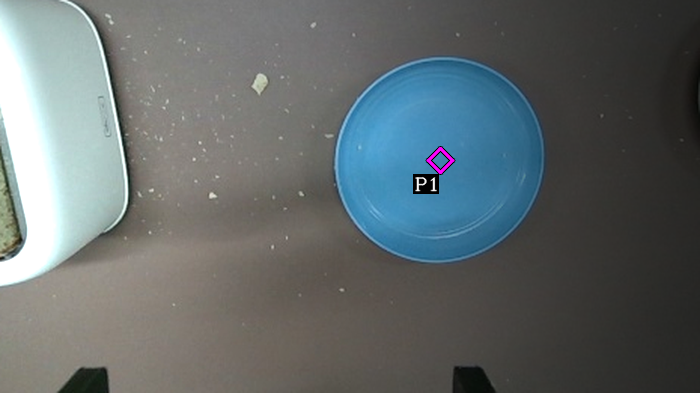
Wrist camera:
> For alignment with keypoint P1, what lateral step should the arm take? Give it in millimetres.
right by 128 mm
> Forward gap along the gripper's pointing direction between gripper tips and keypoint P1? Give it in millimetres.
411 mm
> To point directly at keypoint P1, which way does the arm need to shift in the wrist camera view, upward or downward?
up
